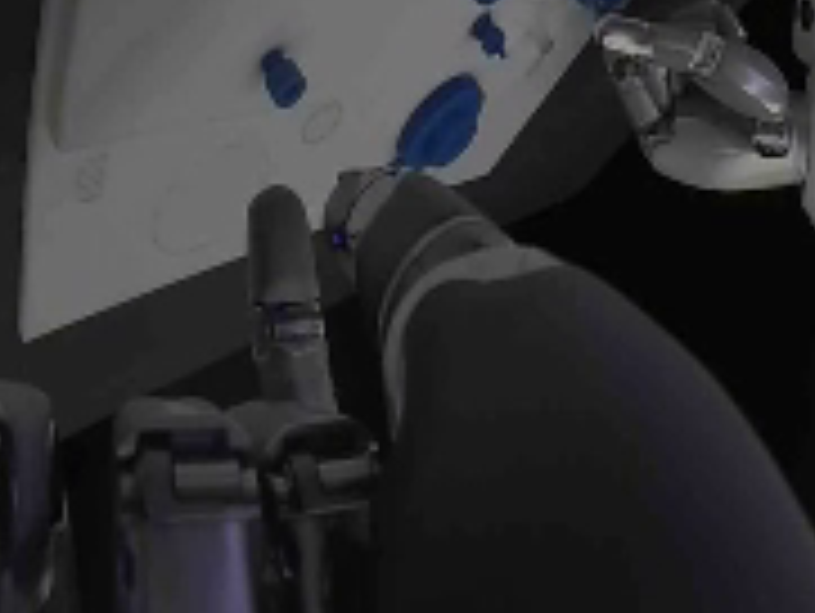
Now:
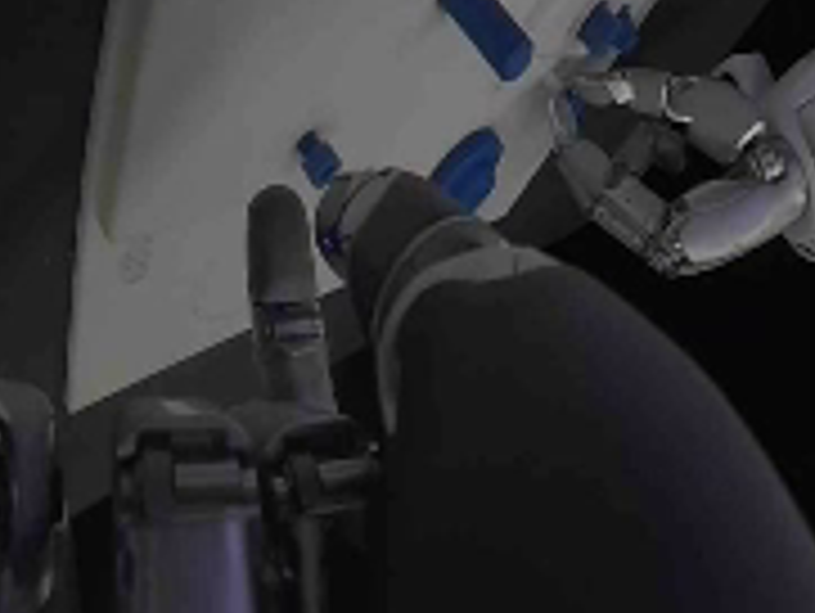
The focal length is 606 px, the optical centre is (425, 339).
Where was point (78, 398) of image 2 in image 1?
[33, 324]
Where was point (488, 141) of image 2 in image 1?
[469, 89]
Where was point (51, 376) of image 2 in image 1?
[3, 300]
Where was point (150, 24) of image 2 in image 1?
out of view
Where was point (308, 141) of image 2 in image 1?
[272, 59]
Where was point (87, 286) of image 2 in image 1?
[39, 202]
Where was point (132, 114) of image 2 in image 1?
[81, 8]
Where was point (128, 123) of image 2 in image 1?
[76, 18]
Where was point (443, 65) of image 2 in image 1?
out of view
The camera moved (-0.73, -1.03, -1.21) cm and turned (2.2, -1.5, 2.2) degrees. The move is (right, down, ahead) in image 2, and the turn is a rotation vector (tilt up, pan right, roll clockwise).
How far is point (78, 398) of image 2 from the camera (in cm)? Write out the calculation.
Same point in image 1: (33, 324)
Lens distortion: too large to triangulate
Depth ≈ 24.6 cm
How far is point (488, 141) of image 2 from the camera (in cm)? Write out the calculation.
Same point in image 1: (469, 89)
Lens distortion: too large to triangulate
Depth ≈ 34.2 cm
